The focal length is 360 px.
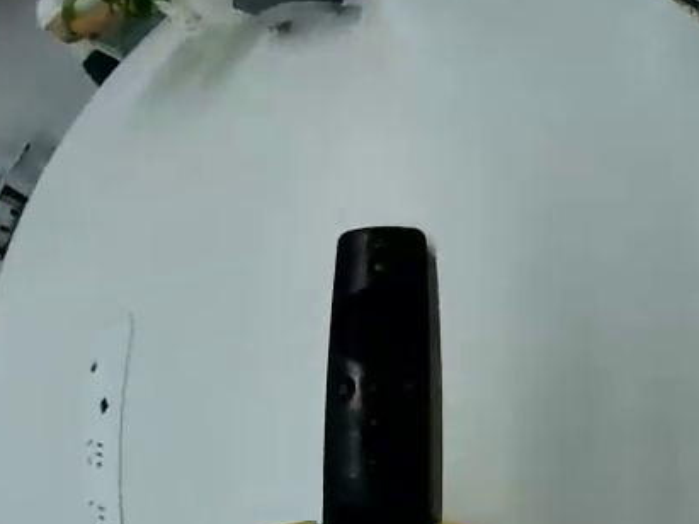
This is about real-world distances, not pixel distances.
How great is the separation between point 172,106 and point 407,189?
321 millimetres

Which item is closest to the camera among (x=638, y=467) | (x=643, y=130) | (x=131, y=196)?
(x=638, y=467)

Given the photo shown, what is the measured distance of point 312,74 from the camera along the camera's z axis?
0.266m

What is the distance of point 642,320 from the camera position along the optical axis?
4.42 inches

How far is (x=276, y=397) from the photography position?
0.492 ft

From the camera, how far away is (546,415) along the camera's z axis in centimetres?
11.0

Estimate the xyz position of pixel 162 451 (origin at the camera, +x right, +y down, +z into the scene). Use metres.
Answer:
(-0.106, 0.096, 0.158)

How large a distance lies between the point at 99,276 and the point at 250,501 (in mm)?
228

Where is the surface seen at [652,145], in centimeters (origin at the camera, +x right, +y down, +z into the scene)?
(16.9, -8.2, 14.7)

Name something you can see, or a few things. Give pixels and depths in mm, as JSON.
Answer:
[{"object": "black remote control", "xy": [378, 419], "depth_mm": 112}]

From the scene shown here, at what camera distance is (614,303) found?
0.393 ft

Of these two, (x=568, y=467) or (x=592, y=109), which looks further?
(x=592, y=109)

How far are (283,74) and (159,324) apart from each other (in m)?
0.226

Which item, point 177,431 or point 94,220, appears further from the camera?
point 94,220

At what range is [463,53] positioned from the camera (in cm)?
22.5

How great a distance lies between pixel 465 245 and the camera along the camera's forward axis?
153 millimetres

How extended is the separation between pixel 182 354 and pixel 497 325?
6.34 inches

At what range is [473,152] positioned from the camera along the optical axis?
0.177 m
